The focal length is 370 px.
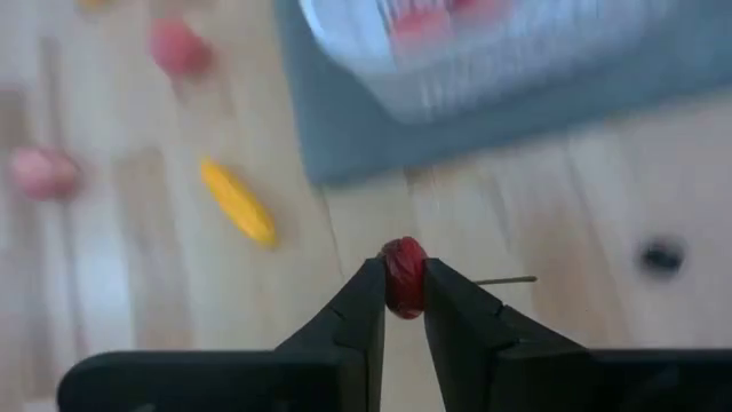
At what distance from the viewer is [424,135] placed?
0.187 m

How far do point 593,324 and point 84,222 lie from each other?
29.4cm

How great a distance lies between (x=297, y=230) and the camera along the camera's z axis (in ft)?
0.666

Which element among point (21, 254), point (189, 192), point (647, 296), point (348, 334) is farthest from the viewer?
point (21, 254)

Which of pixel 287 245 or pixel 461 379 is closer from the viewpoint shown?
pixel 461 379

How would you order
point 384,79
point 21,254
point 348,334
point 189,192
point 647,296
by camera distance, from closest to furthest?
point 348,334 < point 384,79 < point 647,296 < point 189,192 < point 21,254

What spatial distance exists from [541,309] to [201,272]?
0.597 ft

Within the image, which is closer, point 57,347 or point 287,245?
point 287,245

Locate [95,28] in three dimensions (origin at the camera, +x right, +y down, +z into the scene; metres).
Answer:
(-0.183, -0.121, 0.247)

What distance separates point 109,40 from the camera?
0.799ft

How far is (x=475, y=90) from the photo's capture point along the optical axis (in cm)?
15.9

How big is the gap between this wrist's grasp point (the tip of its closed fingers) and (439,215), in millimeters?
84

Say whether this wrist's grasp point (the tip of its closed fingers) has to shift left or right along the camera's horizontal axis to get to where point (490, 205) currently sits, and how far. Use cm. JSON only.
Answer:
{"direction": "right", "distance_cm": 5.0}

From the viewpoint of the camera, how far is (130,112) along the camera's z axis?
0.768 feet

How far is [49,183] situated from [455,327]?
257mm

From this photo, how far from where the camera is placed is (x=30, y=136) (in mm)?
250

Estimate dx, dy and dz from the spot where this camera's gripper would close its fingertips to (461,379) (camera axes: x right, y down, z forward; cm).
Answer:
(0.8, 1.5, -3.6)

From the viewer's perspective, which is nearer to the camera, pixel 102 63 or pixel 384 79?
pixel 384 79

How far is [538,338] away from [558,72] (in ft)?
0.495

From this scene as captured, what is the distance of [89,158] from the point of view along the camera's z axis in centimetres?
23.7

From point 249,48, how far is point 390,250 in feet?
0.567

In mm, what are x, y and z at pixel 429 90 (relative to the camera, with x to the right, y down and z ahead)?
(24, -44, 140)

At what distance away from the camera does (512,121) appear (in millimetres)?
179

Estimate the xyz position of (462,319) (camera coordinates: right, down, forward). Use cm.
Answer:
(1.8, 2.1, 7.1)

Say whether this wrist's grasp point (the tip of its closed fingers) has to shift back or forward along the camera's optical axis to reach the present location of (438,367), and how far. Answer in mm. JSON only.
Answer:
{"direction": "back", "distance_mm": 21}

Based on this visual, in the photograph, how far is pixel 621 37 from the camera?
0.172 m

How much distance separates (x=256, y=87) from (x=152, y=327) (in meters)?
0.154
